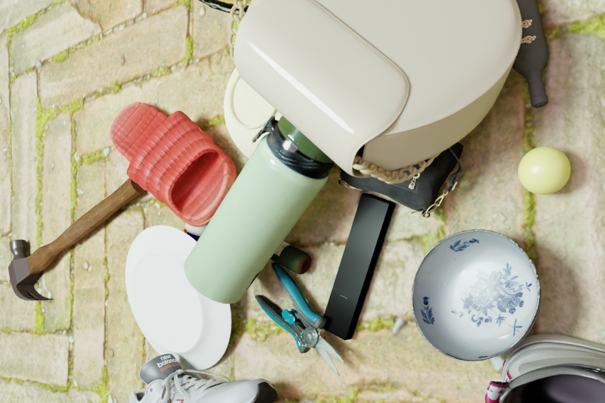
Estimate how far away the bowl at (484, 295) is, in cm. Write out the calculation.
Edge pixels: (475, 230), (475, 361)
Real size across the line of sight ≈ 11.3 cm
Apparent size = 361 − 230 = 131 px
Focal length ≈ 630 px
Depth = focal length × real size ÷ apparent size = 630 × 11.3 ÷ 131 = 54.3 cm
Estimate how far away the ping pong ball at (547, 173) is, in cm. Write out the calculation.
Edge pixels: (517, 170), (571, 170)
Real size across the line of sight ≈ 4.5 cm
Apparent size = 571 − 517 = 54 px
Depth = focal length × real size ÷ apparent size = 630 × 4.5 ÷ 54 = 52.5 cm
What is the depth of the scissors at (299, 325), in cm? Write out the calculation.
Edge pixels: (273, 262), (337, 374)
Real size across the line of sight ≈ 14.0 cm
Apparent size = √((337 − 273)² + (374 − 262)²) = 129 px
Depth = focal length × real size ÷ apparent size = 630 × 14.0 ÷ 129 = 68.4 cm
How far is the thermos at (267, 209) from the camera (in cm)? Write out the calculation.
Edge pixels: (307, 138), (198, 292)
Real size across the line of sight ≈ 19.1 cm
Apparent size = √((307 − 198)² + (292 − 138)²) = 189 px
Depth = focal length × real size ÷ apparent size = 630 × 19.1 ÷ 189 = 63.7 cm
